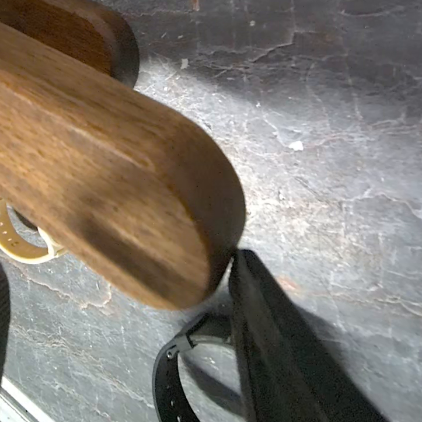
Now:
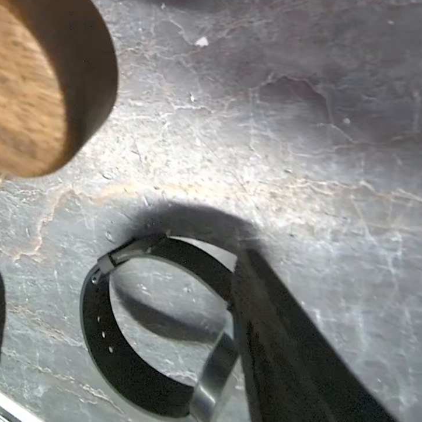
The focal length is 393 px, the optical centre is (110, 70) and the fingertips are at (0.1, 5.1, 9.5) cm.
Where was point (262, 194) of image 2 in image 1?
[347, 301]
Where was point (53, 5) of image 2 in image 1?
[204, 180]
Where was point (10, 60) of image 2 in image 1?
[159, 222]
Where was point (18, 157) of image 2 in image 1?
[147, 291]
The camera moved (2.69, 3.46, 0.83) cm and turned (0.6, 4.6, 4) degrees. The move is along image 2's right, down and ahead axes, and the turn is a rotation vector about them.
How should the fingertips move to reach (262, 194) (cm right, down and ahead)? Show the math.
Match in image 1: (347, 301)
Lens distortion: small, but non-square pixels can throw off triangulation
Depth by eye ≈ 14.9 cm
Right of the camera ≈ 5.8 cm
Down from the camera ≈ 4.4 cm
Offset = (right, down, depth) - fingertips = (5.8, 4.4, 14.9) - (0.1, 5.1, 9.5) = (5.7, -0.7, 5.4) cm
Would closing now pinch that exact spot? no
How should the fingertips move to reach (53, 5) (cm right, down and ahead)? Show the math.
Match in image 1: (204, 180)
Lens distortion: small
Corrected for the turn = (204, 180) rotated by (-0.6, -4.6, -4) degrees = (179, 177)
Shift in y = 177 - 5 = 172 px
Pixels from centre = 177 - 70 = 107 px
Depth = (focal length · move down - pixels from centre · move ahead) / shift = (393 · 3.46 - 107 · 0.83) / 172 = (1359.78 - 88.81) / 172 = 1270.97 / 172 = 7.4 cm
Right of the camera = (x - centre x) · depth / focal length = (53 - 110) · 7.4 / 393 = -1.1 cm
Down from the camera = (y - centre y) · depth / focal length = (5 - 70) · 7.4 / 393 = -1.2 cm
Offset = (right, down, depth) - fingertips = (-1.1, -1.2, 7.4) - (0.1, 5.1, 9.5) = (-1.2, -6.3, -2.1) cm
Would closing now pinch that exact spot? no
